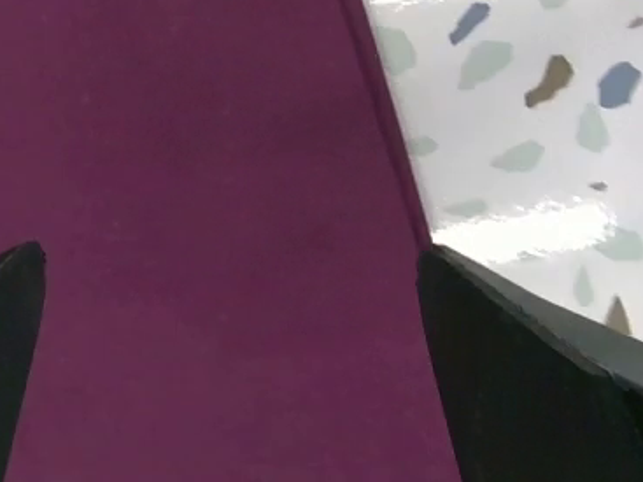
Relative to the jaws, the side-to-side position of the cloth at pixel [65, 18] is 2 in to the left.
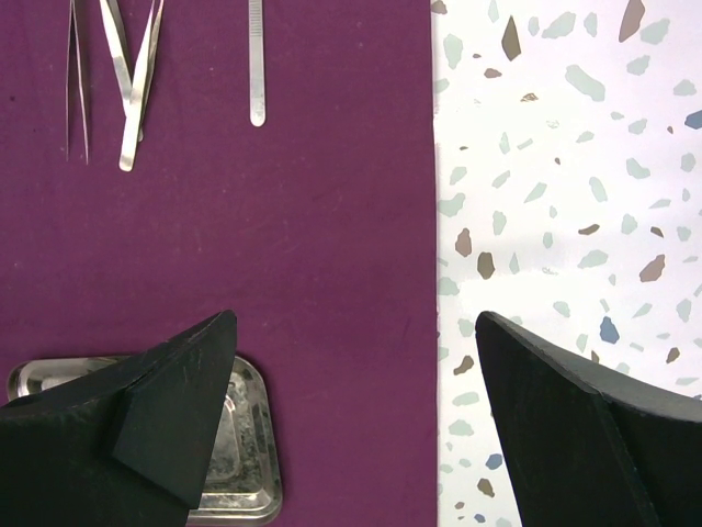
Relative to the jaws, the side-to-side position of the tweezers at pixel [77, 57] is 8 in to the left.
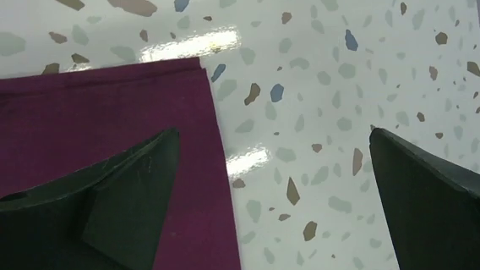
Relative to the jaws, the side-to-side position of the cloth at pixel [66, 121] is 5 in to the left.
